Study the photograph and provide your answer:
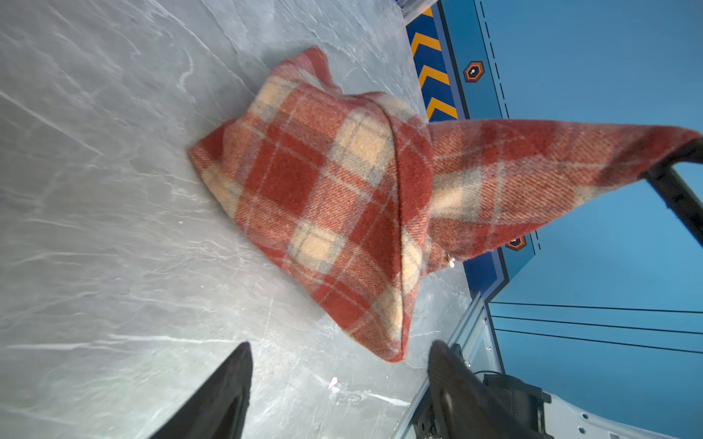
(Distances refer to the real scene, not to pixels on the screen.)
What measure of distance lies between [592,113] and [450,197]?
0.535 meters

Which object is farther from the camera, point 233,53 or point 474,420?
point 233,53

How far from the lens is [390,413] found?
34.2cm

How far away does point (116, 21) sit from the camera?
0.191 m

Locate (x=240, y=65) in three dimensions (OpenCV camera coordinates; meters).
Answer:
(-0.109, -0.149, 0.262)

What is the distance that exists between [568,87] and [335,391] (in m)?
0.662

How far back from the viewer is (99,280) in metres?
0.162

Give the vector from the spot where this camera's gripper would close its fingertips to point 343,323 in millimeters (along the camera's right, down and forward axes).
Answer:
(1, 40, 124)

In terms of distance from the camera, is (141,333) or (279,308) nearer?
(141,333)

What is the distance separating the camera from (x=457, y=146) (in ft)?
0.577

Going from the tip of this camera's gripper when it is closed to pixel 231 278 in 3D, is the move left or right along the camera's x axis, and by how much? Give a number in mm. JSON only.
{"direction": "left", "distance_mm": 99}

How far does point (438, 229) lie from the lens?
0.627ft

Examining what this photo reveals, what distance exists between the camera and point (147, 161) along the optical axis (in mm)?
192

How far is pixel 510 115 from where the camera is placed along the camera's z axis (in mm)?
559

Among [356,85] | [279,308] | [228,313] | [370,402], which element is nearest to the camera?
[228,313]

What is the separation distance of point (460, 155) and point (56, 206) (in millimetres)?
266

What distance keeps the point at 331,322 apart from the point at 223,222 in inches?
6.48

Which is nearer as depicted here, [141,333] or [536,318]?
[141,333]

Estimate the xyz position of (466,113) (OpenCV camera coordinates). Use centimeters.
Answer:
(31.1, -23.8, 61.5)

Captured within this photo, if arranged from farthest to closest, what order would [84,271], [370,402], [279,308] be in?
1. [370,402]
2. [279,308]
3. [84,271]

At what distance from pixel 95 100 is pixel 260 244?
0.494 feet

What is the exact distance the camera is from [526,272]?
59.6 centimetres

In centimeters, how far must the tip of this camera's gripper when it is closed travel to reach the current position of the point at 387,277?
9.6

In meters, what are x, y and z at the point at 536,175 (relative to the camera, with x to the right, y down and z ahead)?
(0.120, -0.023, 0.151)

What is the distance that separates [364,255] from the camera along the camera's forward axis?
0.191 metres

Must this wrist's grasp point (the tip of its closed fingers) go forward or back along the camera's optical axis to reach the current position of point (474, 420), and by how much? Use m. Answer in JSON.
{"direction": "back", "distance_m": 0.026}

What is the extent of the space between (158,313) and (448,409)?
0.198 meters
